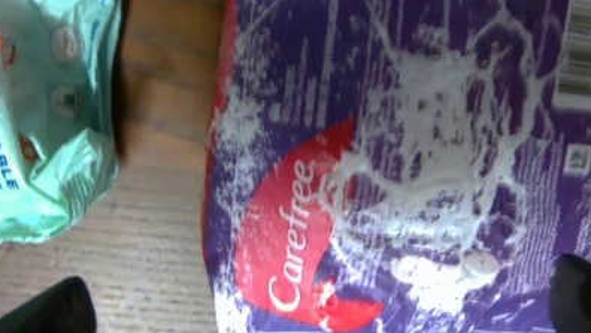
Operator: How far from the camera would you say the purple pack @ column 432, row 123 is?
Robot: About 0.124 metres.
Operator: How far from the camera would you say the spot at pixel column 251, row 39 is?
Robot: About 0.121 metres.
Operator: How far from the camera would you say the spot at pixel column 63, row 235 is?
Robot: About 0.176 metres.
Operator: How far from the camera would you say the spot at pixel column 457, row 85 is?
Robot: About 0.124 metres.
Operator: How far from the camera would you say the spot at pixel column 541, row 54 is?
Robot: About 0.128 metres.
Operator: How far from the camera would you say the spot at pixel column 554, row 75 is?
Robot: About 0.129 metres.
